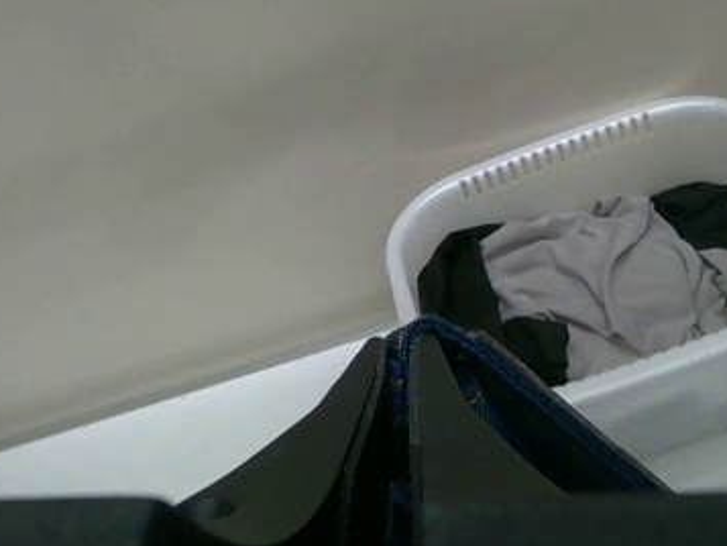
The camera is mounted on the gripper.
Which is more close to camera, the spot at pixel 628,208 or the spot at pixel 86,410?
Answer:
The spot at pixel 628,208 is the nearer one.
Kindly provide the distance between the spot at pixel 628,208 and the spot at pixel 280,64.
Answer:
Roughly 340 mm in a straight line.
Distance of the spot at pixel 687,180 from the lens?
Answer:
Around 731 mm.
